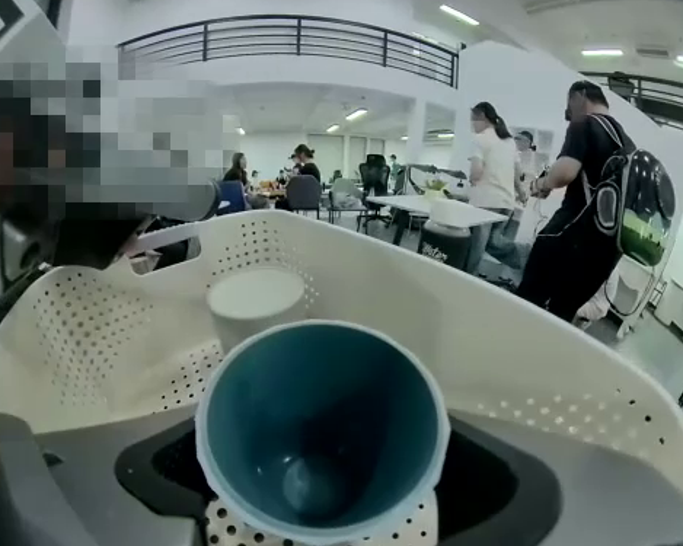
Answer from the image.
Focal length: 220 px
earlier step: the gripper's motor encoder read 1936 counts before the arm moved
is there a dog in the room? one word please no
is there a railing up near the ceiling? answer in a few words yes, a dark one
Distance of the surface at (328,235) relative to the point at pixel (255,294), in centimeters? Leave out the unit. 7.7
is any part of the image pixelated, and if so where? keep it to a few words yes, the upper left
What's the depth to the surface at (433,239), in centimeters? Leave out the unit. 33.7
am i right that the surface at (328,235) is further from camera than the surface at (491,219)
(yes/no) no
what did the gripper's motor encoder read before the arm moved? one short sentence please it read 1936 counts.
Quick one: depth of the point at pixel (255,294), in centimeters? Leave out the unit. 16.5
